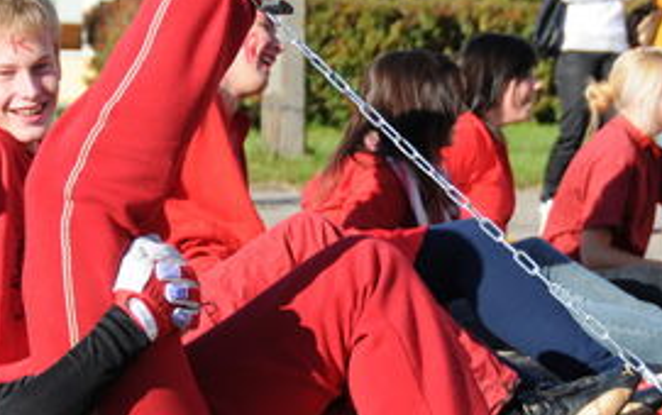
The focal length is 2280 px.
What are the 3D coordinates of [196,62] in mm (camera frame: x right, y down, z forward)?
(-248, -269, 4224)

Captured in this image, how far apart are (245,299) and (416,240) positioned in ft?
4.20

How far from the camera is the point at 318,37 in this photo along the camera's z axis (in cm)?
2825

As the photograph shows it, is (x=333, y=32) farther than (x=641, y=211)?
Yes

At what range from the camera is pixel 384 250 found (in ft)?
14.9

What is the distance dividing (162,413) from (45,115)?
133 centimetres

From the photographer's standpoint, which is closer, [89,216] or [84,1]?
[89,216]

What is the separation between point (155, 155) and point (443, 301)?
8.47ft

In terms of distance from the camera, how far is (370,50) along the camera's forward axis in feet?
94.8

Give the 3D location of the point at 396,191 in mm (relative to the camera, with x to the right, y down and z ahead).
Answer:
(208, -50, 7196)

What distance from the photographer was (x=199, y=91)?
4228 millimetres

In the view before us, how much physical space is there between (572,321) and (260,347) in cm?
232

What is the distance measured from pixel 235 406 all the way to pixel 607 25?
9518 mm

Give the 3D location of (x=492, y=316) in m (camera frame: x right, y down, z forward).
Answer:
(0.47, 0.32, 6.70)

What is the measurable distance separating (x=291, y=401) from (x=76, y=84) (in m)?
56.2

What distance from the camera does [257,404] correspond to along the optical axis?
4.56m

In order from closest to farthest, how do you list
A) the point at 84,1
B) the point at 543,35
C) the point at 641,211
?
the point at 641,211
the point at 543,35
the point at 84,1

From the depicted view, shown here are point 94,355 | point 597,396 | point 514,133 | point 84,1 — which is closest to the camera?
point 94,355

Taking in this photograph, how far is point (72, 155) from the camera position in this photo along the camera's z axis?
13.8ft

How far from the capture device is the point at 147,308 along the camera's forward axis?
4.09 meters

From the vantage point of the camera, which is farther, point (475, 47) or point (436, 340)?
point (475, 47)

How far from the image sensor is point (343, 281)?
14.8 ft

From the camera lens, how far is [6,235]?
5.21 meters
